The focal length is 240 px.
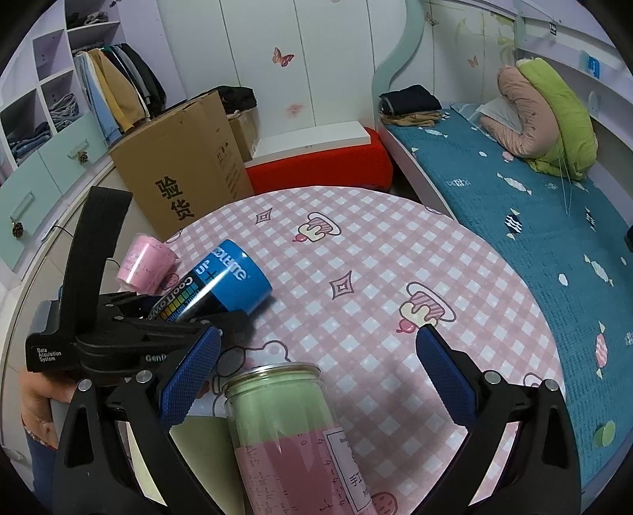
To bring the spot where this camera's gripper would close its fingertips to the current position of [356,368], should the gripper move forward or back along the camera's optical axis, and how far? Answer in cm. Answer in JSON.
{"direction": "forward", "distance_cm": 4.7}

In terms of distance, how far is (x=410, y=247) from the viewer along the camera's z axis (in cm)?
24.4

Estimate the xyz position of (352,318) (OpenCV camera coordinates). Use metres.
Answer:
(0.031, 0.053, 0.206)

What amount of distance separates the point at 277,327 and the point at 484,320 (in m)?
0.189

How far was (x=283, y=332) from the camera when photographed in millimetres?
209

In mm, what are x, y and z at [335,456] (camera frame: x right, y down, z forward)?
(10, 101, 94)

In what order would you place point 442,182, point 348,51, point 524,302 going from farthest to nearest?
point 348,51 → point 442,182 → point 524,302

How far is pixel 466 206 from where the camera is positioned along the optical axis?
2.163ft

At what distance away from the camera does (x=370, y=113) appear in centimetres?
132.5

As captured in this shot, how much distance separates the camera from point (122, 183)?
770 mm

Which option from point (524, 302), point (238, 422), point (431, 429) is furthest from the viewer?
point (524, 302)

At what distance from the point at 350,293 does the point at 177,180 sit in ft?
2.915

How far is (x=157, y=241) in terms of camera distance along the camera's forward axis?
0.827 ft

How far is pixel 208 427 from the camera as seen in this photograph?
113mm

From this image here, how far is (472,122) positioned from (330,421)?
1.620 metres

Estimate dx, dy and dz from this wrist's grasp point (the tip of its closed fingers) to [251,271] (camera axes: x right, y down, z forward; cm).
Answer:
(-5.3, -2.6, 6.3)

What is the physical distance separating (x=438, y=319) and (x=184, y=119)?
2.853ft

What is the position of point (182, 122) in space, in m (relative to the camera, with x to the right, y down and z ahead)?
(-0.448, -0.454, 0.636)

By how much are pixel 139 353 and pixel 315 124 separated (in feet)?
5.073

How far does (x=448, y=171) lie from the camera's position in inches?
31.31

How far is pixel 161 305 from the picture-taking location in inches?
6.61

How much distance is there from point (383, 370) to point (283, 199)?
0.852ft

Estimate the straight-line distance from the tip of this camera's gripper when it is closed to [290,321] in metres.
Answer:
0.091

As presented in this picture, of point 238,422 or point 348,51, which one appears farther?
point 348,51

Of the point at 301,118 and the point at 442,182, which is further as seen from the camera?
the point at 301,118

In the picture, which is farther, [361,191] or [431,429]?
[361,191]

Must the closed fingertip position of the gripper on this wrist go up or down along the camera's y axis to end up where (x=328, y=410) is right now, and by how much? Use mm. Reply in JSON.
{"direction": "down", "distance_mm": 50}
